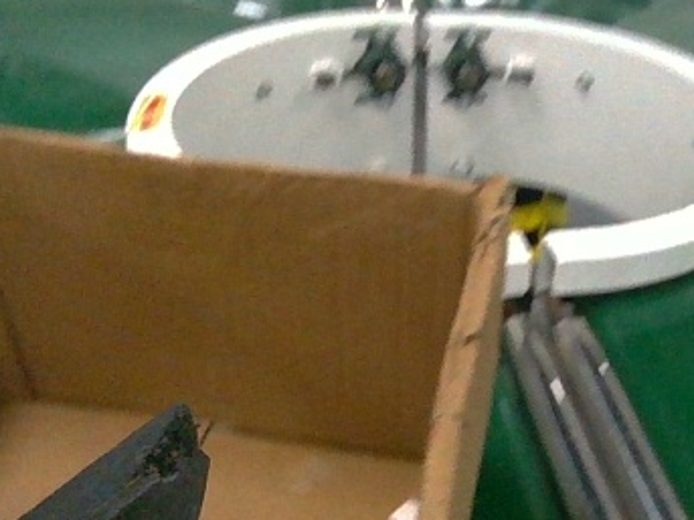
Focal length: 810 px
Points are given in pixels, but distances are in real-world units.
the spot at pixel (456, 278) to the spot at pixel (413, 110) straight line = 72.0cm
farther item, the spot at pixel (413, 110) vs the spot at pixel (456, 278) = the spot at pixel (413, 110)
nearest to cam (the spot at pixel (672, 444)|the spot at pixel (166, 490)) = the spot at pixel (166, 490)
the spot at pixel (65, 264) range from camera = 45.5cm
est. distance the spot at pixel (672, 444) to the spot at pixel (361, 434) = 20.6cm
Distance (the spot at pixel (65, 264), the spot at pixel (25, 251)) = 2.2cm
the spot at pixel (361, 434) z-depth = 47.7cm
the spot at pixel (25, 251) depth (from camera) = 45.7cm
